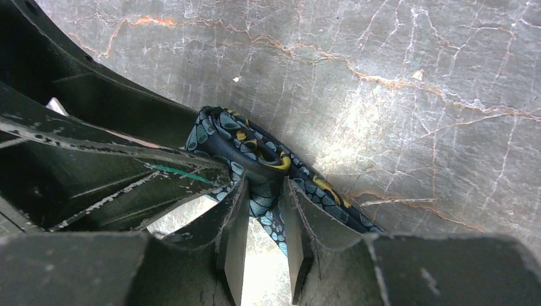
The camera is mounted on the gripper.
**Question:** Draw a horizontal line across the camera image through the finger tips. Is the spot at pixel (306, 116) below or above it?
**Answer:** above

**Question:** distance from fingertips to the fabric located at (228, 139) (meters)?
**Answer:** 0.032 m

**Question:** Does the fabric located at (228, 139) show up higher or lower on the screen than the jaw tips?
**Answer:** higher

